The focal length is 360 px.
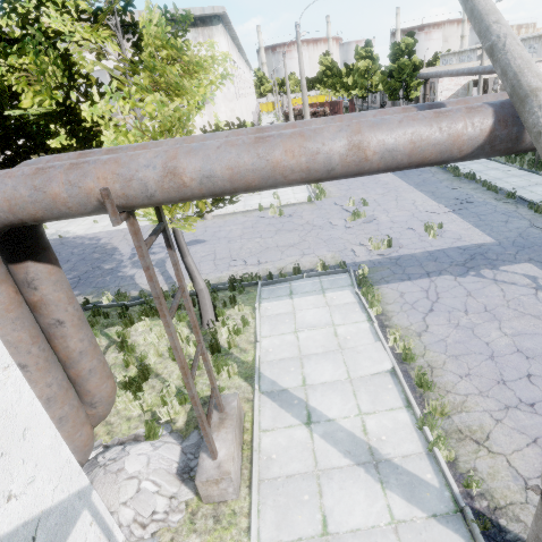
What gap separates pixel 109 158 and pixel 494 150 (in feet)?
13.1

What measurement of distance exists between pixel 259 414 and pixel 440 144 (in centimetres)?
601

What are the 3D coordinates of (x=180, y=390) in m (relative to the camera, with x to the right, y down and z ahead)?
(-2.01, 2.73, 8.46)

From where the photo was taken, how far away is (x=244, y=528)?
5501 millimetres

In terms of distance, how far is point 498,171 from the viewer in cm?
1992

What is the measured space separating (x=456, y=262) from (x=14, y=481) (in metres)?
11.9

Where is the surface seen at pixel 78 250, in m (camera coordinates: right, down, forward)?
(-9.28, -1.02, 18.67)

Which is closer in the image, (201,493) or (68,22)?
(201,493)

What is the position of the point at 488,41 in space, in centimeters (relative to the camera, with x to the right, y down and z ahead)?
(234, -247, 373)

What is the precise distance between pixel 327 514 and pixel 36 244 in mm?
5709

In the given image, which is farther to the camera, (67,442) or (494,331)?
(494,331)

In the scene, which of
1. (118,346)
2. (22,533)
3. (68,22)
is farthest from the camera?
(118,346)

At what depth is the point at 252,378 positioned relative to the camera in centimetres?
839

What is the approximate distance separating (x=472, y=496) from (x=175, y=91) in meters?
8.95

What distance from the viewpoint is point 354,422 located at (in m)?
6.79

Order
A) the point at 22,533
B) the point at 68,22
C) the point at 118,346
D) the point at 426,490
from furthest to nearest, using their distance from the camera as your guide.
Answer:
the point at 118,346, the point at 68,22, the point at 426,490, the point at 22,533

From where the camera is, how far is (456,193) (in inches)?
696

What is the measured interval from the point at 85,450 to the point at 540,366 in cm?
852

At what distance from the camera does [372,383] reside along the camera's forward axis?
24.8ft

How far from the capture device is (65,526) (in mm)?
4194

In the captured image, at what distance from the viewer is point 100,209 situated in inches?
155

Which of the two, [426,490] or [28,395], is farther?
[426,490]

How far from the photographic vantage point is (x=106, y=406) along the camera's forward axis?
6471mm
